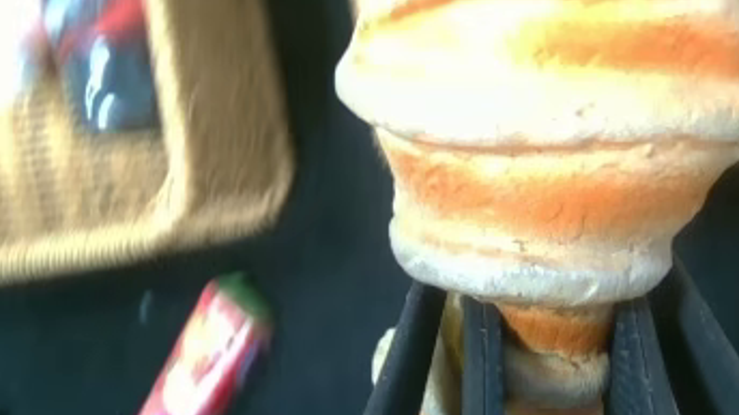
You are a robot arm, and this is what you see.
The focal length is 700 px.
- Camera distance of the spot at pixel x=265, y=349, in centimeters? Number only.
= 31.7
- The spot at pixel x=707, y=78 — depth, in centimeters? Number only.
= 7.6
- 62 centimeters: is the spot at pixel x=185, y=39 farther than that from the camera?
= nope
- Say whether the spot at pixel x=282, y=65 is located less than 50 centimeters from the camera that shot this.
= yep
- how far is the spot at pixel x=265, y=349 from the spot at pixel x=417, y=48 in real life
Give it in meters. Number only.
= 0.250
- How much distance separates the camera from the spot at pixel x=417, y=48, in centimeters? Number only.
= 8.7
